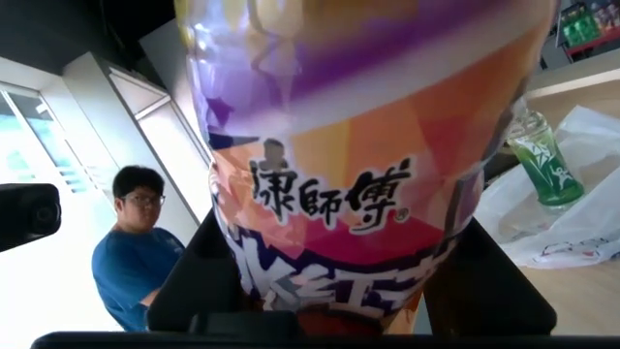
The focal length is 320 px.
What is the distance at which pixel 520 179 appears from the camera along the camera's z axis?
0.570 metres

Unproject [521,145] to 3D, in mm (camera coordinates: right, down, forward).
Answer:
(345, -47, 500)

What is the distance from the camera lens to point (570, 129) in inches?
20.80

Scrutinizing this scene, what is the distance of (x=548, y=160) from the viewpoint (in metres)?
0.496

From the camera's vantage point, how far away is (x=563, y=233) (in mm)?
395

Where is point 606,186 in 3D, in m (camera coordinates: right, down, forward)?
(0.376, 0.014, 0.390)

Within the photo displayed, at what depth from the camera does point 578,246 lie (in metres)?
0.388

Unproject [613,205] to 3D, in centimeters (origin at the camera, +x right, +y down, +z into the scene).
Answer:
(38.0, 3.7, 38.5)

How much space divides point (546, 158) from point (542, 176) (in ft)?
0.104

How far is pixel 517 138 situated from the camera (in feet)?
1.629

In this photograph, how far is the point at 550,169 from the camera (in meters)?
0.499

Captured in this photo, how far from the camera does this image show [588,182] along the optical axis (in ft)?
1.649

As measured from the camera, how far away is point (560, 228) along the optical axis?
39.6 centimetres
